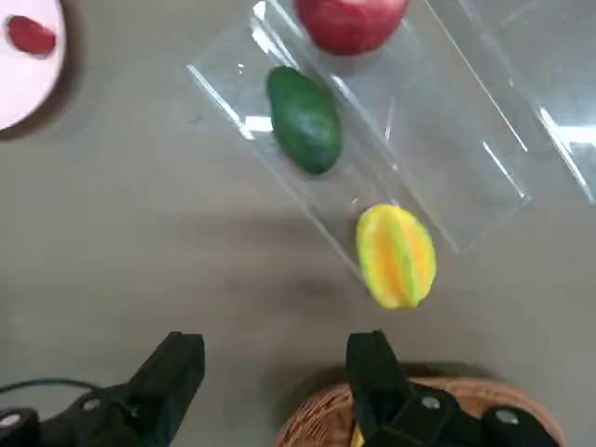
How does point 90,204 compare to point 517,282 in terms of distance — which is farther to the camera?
point 517,282

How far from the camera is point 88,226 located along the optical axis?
14.99 inches

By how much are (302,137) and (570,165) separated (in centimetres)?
32.6

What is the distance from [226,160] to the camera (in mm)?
379

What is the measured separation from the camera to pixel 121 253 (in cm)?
38.8

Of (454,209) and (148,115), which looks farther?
(454,209)

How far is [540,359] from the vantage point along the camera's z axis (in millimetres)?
450

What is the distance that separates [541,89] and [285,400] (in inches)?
18.11

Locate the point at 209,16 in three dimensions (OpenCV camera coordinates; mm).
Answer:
(-90, -208, 352)

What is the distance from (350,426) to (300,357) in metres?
0.106

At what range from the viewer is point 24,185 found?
36.9cm

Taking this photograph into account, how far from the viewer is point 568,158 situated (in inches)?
15.97

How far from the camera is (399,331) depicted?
429mm

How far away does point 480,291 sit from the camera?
1.404 ft

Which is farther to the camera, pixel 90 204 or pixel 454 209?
pixel 454 209

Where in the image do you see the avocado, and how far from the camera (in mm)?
(305, 117), 295 mm

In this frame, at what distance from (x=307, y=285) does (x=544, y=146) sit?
30.9cm

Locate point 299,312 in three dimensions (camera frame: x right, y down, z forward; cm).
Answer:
(-0.2, 9.8, 41.6)
